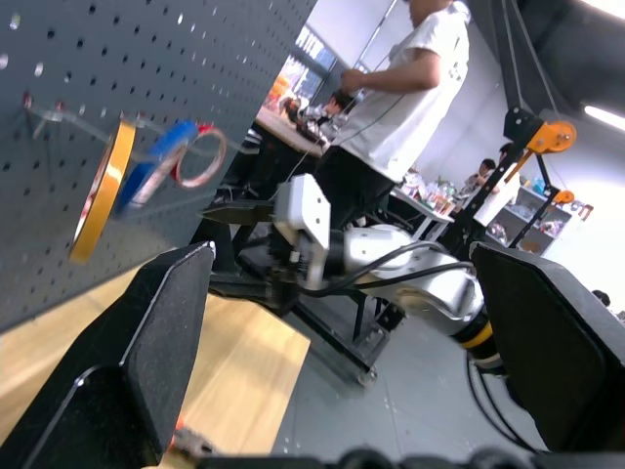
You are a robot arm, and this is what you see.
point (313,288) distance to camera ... 34 cm
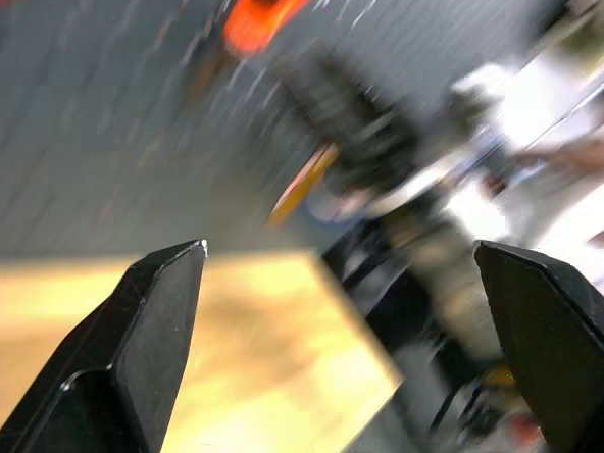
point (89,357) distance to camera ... 6 cm
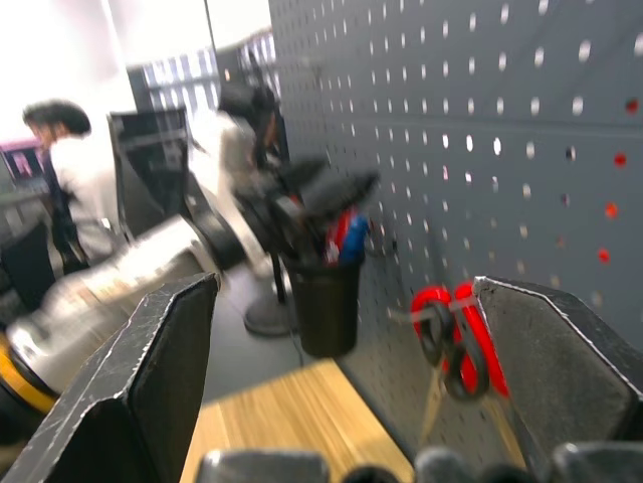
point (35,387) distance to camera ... 25 cm
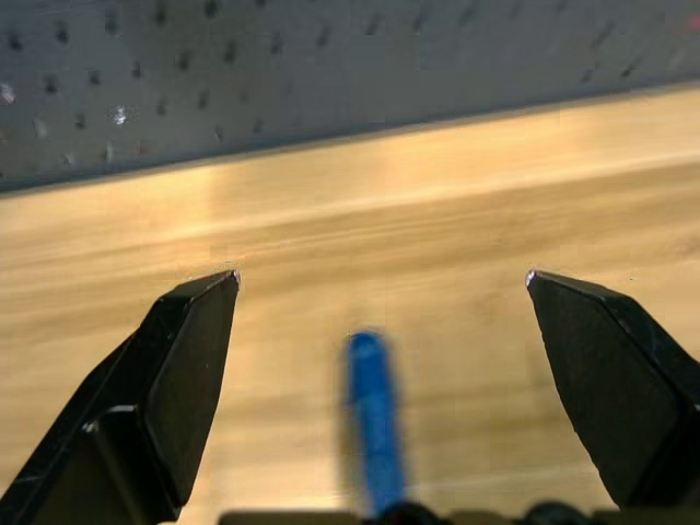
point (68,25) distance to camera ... 19 cm
